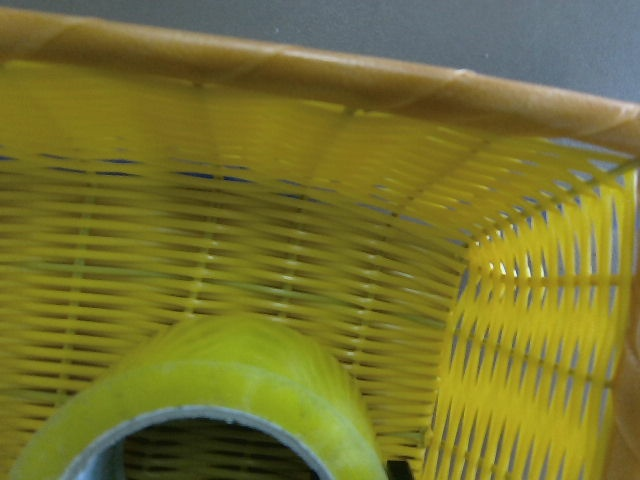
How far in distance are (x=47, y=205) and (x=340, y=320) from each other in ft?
0.364

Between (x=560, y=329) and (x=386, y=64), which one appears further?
(x=560, y=329)

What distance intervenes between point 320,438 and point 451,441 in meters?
0.086

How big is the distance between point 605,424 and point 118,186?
6.63 inches

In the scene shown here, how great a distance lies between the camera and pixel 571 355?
138 millimetres

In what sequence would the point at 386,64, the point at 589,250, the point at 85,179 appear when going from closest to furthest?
the point at 386,64
the point at 589,250
the point at 85,179

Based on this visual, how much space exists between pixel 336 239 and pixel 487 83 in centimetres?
7.7

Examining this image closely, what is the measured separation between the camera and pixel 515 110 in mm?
114

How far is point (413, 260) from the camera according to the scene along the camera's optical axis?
0.172m

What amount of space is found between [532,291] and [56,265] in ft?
0.534

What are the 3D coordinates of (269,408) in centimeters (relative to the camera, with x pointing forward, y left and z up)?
(10.3, 1.2, -3.8)

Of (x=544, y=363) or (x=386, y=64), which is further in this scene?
(x=544, y=363)

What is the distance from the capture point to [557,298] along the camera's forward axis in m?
0.144

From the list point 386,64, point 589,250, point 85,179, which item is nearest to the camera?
point 386,64

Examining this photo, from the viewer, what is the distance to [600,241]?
0.133m

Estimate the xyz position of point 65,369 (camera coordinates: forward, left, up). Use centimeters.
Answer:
(16.3, 9.0, -4.6)

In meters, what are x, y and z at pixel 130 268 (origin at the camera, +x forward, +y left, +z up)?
(0.163, 0.067, -0.011)

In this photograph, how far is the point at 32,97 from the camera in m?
0.121

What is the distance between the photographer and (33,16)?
100 mm

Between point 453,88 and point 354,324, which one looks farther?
point 354,324

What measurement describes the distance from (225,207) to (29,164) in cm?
6.7

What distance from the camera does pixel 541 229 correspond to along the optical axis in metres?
0.148

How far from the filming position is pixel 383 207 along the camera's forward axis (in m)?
0.166
